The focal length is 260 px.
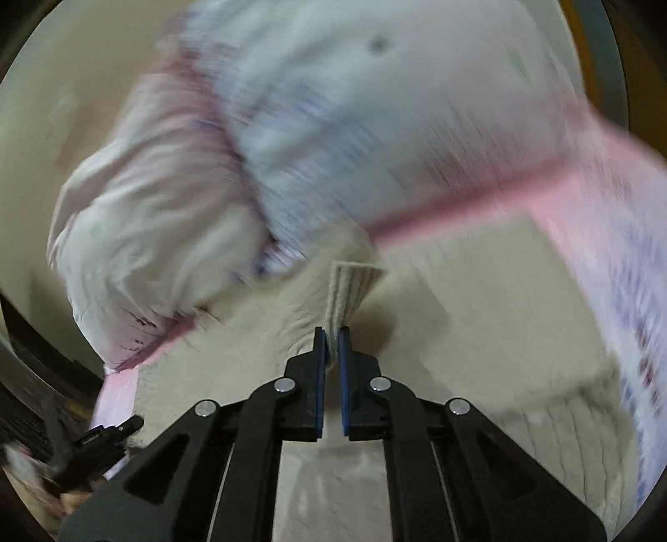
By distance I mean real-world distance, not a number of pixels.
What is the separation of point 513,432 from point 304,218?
24.3 cm

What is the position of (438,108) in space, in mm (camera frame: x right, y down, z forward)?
(84, -131, 160)

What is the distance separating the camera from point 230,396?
0.690ft

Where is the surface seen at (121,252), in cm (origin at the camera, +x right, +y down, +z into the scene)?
(-25.5, -2.6, 23.2)

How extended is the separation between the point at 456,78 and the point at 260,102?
175 mm

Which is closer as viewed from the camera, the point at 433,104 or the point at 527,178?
the point at 433,104

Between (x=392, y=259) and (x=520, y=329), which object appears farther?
(x=392, y=259)

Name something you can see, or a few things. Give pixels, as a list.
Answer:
- ribbed cuff (352, 288)

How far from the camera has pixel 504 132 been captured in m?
0.158

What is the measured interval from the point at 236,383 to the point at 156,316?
17.6cm

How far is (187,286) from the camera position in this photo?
0.272 m

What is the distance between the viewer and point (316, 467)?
136 mm

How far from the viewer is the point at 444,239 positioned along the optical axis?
222 mm

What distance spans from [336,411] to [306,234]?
16.7 centimetres

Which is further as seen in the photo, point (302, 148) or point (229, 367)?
point (229, 367)

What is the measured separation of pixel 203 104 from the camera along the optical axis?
0.215 meters

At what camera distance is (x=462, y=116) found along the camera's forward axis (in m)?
0.160

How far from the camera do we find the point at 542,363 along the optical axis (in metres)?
0.113
